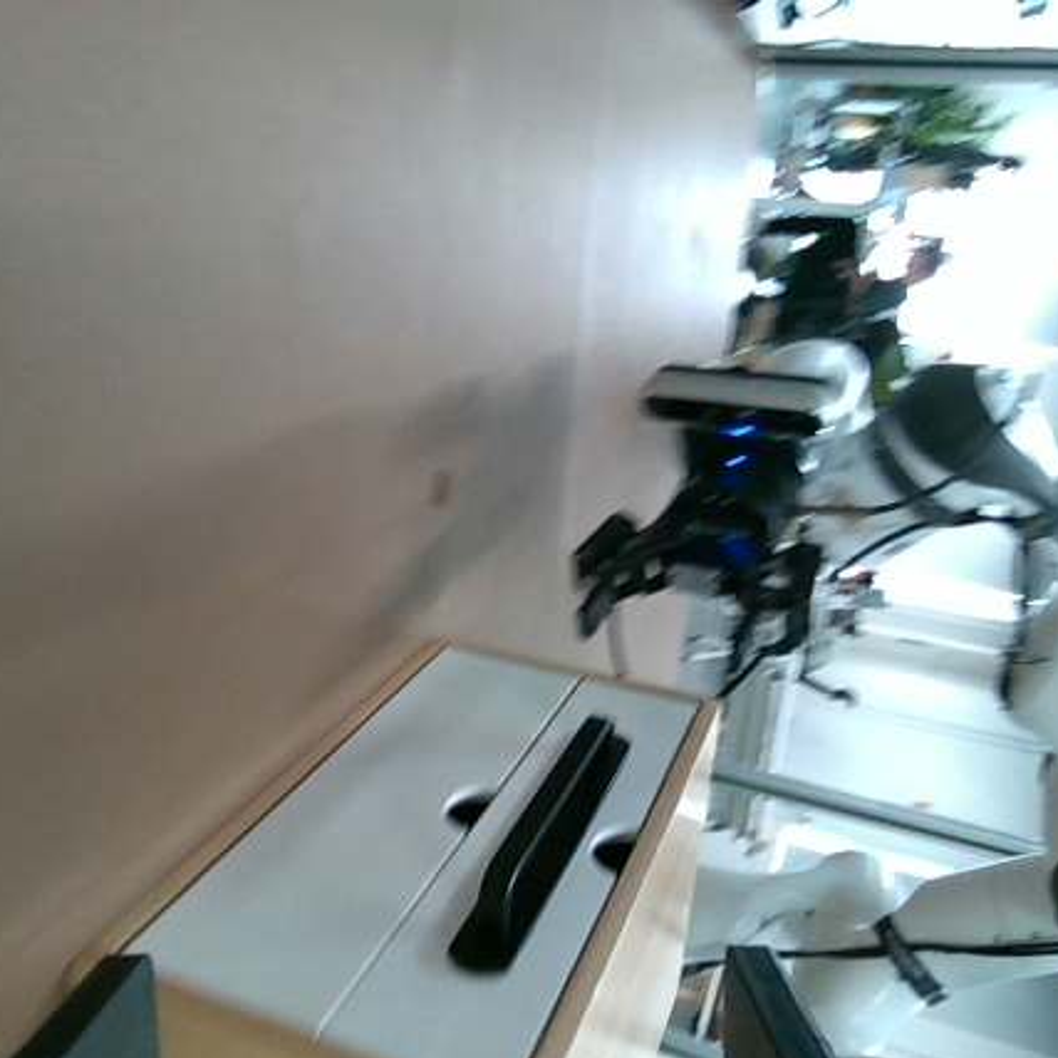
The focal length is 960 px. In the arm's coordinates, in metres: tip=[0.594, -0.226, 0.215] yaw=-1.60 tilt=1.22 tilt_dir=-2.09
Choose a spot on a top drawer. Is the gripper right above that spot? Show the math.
Top drawer: pixel (449, 992)
Where the gripper would land: left of the image
Gap right in the image ≈ 0.130 m
Gap up in the image ≈ -0.204 m
Image right, in the arm's axes = (cos(yaw), sin(yaw)) = (cos(-1.60), sin(-1.60)) = (-0.029, -1.000)
Image up, in the arm's axes = (-sin(yaw), cos(yaw)) = (1.000, -0.029)
Move = gap right × image right + gap up × image up = 0.130 × (-0.029, -1.000) + (-0.204) × (1.000, -0.029) = (-0.208, -0.124) m
Target = tip + move = (0.594, -0.226) + (-0.208, -0.124) = (0.386, -0.350) m
Distance to move = √((-0.208)² + (-0.124)²) = 0.242 m
Lined up (within 0.02 m)? 0.242 ≥ 0.02, so no
